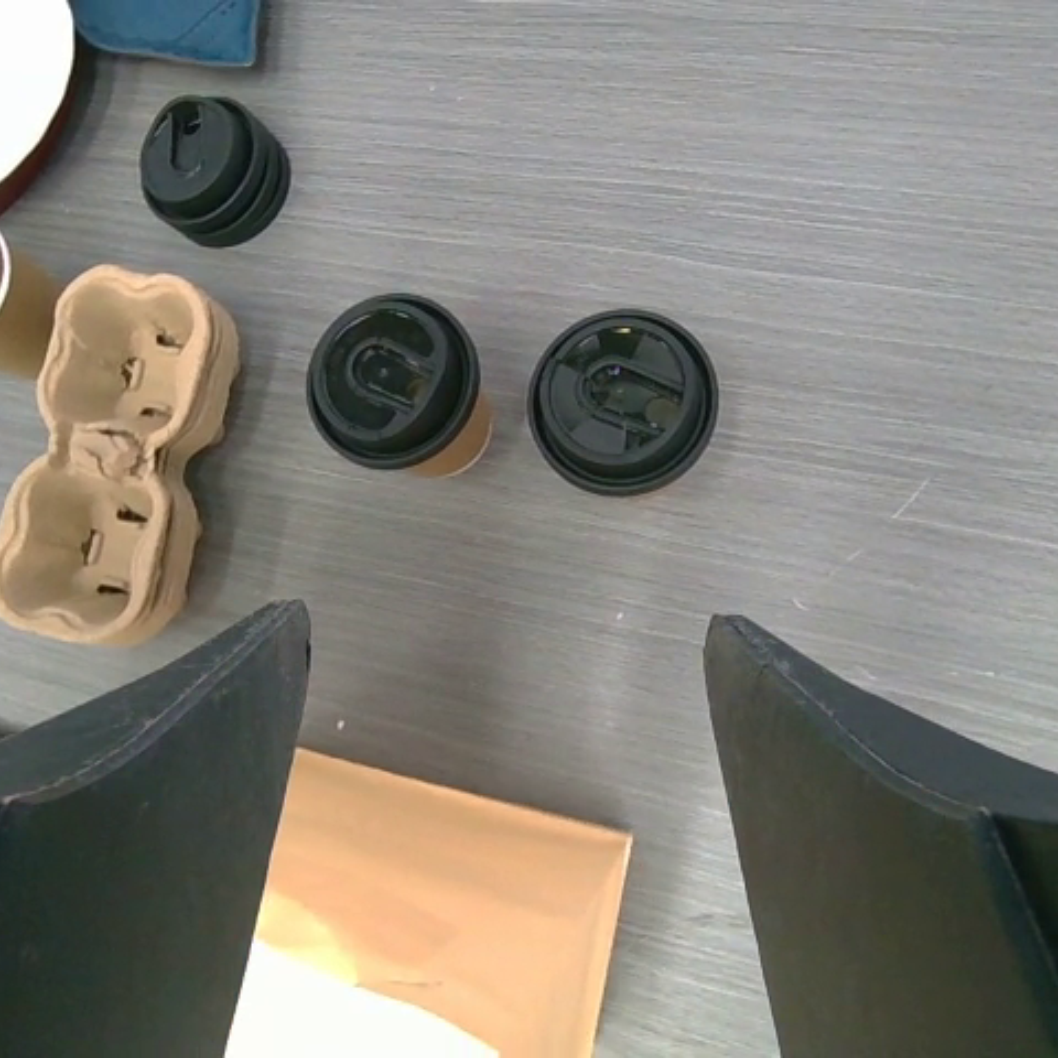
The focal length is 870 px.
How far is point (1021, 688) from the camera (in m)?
0.43
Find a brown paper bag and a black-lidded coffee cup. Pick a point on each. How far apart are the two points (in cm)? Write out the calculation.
Brown paper bag: pixel (444, 902), depth ≈ 46.2 cm
Black-lidded coffee cup: pixel (395, 373), depth ≈ 42.0 cm
Difference in the image plane ≈ 27.7 cm
Depth difference = 46.2 - 42.0 = 4.2 cm
Straight-line distance = √(difference in the image plane² + depth difference²) = √(27.7² + 4.2²) = 28.0 cm
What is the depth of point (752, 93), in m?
0.52
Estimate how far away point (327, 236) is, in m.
0.56
